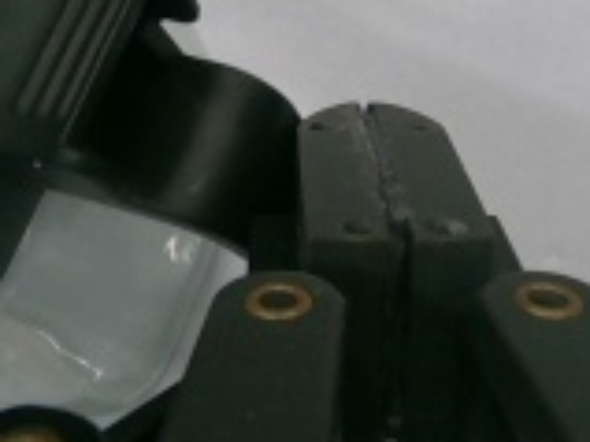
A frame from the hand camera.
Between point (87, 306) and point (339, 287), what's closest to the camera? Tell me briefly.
The nearer one is point (339, 287).
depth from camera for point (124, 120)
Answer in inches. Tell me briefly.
It's roughly 3.5 inches from the lens.
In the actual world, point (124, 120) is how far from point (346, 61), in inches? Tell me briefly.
approx 3.6 inches
